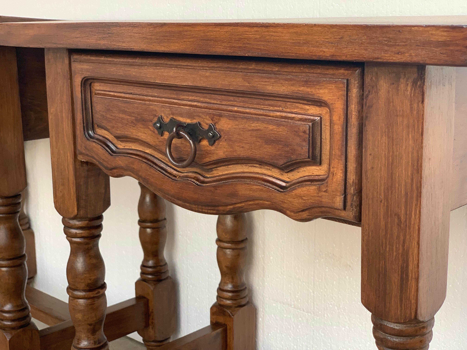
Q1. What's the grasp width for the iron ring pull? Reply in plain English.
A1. About 36 mm, judging by the image.

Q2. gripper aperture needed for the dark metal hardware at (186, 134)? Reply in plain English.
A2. My estimate is 70 mm.

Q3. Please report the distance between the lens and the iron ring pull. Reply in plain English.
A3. About 971 mm.

